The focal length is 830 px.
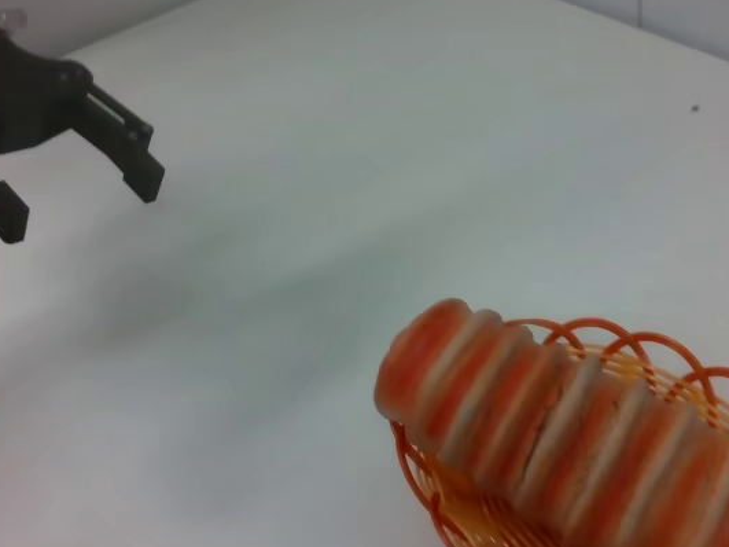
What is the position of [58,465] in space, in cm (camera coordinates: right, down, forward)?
(-14.9, 9.3, 40.6)

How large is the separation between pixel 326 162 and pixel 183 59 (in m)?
0.267

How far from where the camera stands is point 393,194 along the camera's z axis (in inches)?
20.49

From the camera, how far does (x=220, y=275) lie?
496 millimetres

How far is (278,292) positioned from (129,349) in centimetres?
8.8

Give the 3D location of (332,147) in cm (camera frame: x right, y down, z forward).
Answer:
(-2.2, -8.8, 58.3)

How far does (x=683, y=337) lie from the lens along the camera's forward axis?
378 mm

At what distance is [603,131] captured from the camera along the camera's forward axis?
52.1 cm

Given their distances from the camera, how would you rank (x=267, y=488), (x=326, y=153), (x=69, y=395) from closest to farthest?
(x=267, y=488), (x=69, y=395), (x=326, y=153)

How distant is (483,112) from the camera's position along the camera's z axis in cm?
57.3

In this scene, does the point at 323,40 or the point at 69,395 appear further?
the point at 323,40

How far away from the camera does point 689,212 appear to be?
1.455 ft

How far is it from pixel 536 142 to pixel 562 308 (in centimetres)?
15.6

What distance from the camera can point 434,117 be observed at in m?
0.581

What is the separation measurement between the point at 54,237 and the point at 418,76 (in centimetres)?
28.9

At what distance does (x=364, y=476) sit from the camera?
358 mm

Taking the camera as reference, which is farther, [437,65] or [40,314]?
[437,65]

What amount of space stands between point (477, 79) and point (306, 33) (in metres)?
0.204

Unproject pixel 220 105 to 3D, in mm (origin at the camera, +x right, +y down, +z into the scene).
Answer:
(-116, -135, 675)

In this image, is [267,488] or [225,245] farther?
[225,245]

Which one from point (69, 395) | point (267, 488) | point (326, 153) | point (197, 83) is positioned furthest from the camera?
point (197, 83)

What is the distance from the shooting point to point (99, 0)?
2.744 ft

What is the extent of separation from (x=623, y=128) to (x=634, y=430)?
0.307 metres
